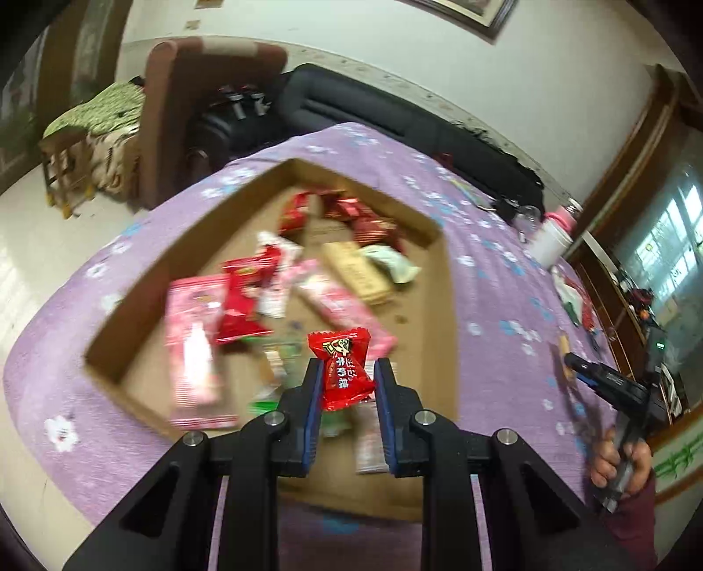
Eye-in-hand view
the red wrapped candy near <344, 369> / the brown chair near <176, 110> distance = 52 inches
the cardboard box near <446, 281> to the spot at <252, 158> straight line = 11 inches
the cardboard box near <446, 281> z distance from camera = 10 inches
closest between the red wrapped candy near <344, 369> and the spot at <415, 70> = The red wrapped candy near <344, 369>
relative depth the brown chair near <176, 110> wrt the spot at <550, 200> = -27 inches
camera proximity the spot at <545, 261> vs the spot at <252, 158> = The spot at <252, 158>
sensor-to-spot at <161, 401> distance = 5 inches
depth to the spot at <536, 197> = 53 inches
